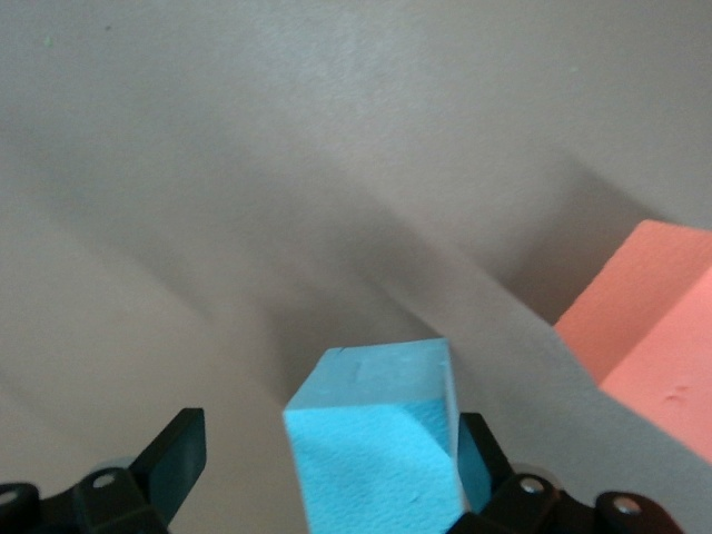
If the pink block at (636, 328) and the light blue block at (372, 417) were packed into a tray keeping their left-to-right order from the photo, which end would the light blue block at (372, 417) go in, left or right?
left
If a bug swapped left and right in a detector, which object would it wrongly call the right one, the light blue block at (372, 417) or the pink block at (636, 328)?
the light blue block
